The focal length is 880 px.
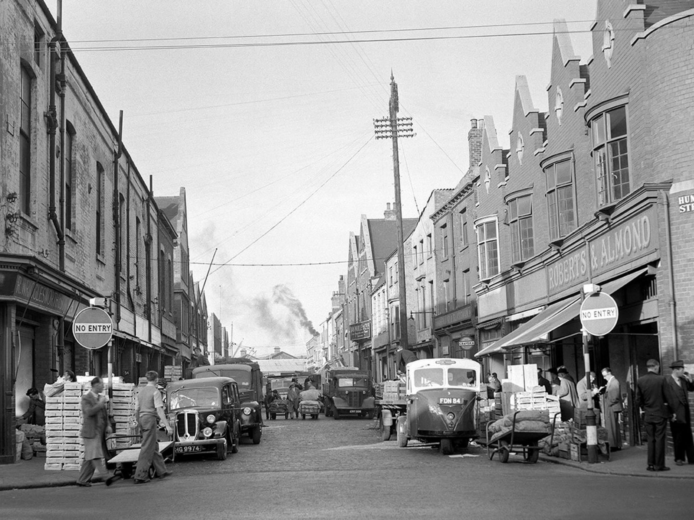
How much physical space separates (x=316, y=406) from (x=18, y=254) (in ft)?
84.6

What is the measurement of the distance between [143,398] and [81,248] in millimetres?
10930

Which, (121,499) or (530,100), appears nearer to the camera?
(121,499)

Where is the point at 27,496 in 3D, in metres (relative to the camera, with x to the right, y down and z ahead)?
(-4.76, 3.53, 13.08)

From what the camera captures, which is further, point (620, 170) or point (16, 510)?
point (620, 170)

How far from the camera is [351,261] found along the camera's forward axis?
200 ft

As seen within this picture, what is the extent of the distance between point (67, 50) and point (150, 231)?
784 inches

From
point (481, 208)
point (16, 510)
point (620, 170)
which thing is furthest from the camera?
point (481, 208)

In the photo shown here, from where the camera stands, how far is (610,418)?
59.3 feet

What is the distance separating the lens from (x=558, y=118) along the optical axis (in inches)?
989

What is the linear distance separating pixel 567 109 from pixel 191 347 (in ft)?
143

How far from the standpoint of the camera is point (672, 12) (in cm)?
1867

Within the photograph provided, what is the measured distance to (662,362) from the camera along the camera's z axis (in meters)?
17.3

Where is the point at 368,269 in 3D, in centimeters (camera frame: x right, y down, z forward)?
(181, 76, 7403)

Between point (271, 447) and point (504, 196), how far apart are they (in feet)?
40.4

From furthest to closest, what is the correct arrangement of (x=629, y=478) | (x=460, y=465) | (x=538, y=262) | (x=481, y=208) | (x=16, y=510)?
1. (x=481, y=208)
2. (x=538, y=262)
3. (x=460, y=465)
4. (x=629, y=478)
5. (x=16, y=510)

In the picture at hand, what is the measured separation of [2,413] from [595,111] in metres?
14.5

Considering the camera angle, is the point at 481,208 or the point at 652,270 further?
the point at 481,208

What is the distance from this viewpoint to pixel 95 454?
14.6m

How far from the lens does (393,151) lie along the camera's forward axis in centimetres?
3525

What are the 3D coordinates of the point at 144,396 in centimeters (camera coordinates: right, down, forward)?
(-357, 241, 1550)

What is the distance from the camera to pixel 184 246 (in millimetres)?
61215

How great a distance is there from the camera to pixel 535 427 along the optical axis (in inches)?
640
